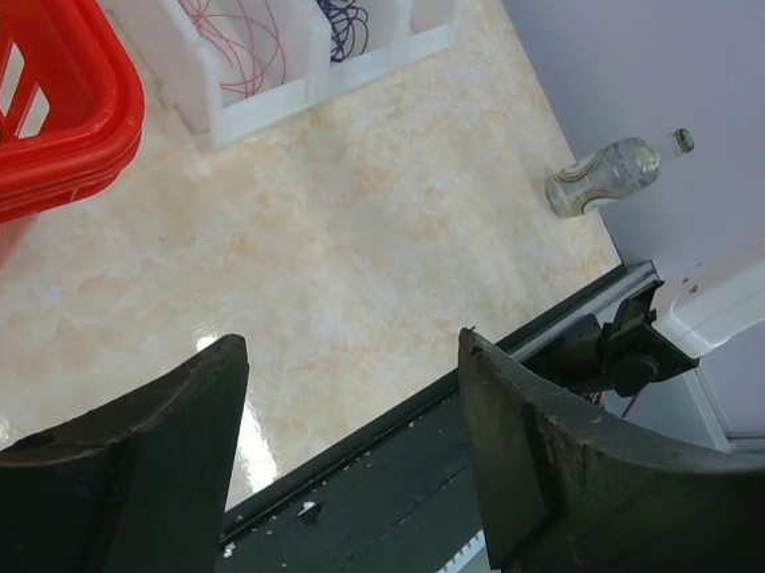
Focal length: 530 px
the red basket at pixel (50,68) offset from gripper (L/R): 8.8 cm left
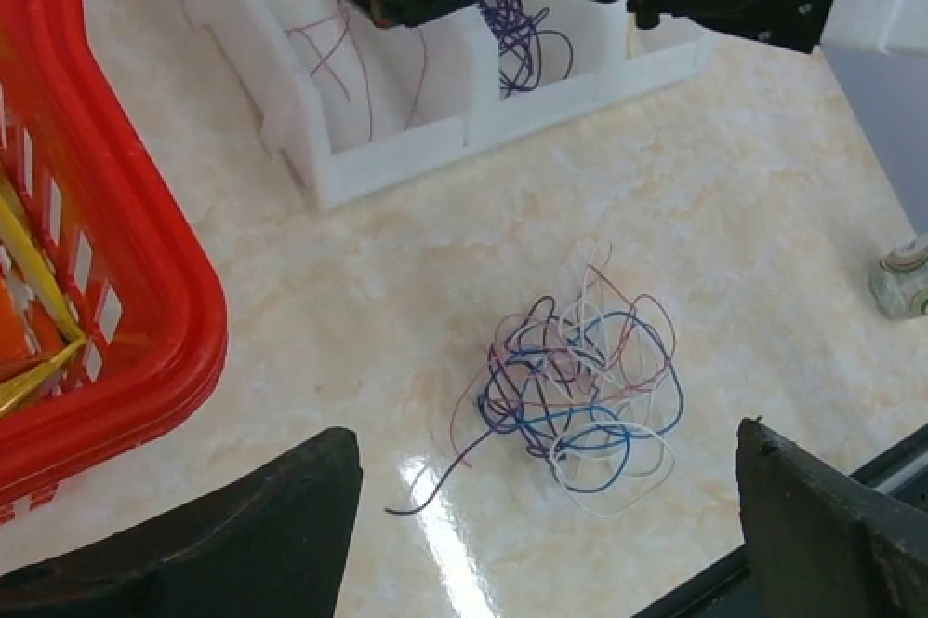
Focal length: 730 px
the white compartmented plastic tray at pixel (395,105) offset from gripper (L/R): 10.0 cm left
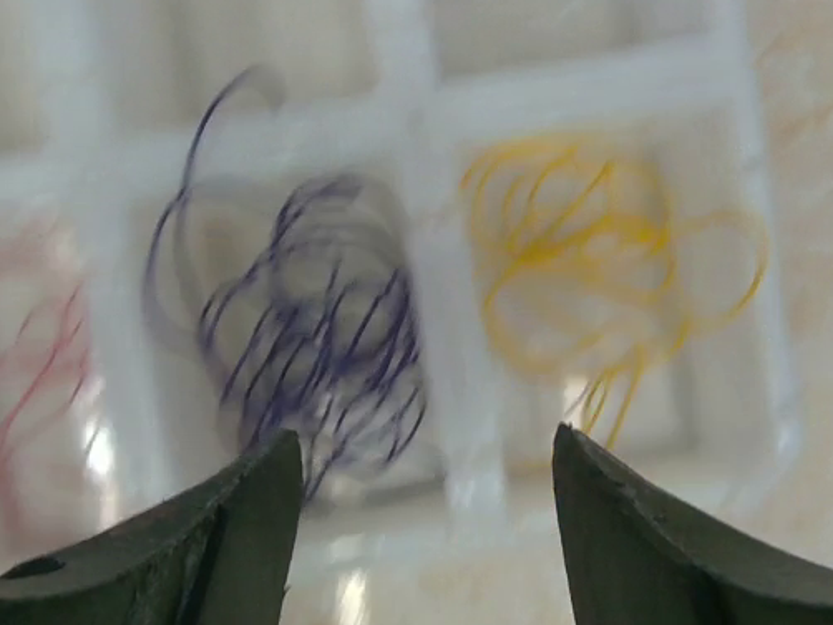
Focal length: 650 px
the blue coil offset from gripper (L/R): 4.9 cm left
